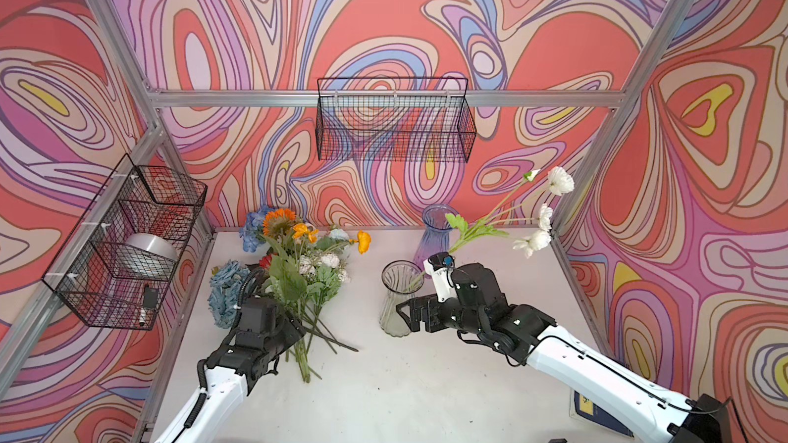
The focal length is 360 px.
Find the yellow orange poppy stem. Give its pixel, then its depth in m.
(363, 239), 1.049 m
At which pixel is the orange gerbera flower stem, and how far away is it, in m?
(275, 221), 0.994 m
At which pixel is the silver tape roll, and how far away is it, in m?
(144, 254), 0.708 m
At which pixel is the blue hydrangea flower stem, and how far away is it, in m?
(251, 232), 1.126 m
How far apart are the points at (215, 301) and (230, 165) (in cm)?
43.8
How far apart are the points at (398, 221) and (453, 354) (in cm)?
52.4
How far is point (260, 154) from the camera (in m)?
1.07
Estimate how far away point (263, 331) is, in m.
0.66
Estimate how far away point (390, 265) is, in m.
0.86
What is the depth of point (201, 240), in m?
1.25
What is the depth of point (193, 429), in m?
0.47
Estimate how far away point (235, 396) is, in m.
0.54
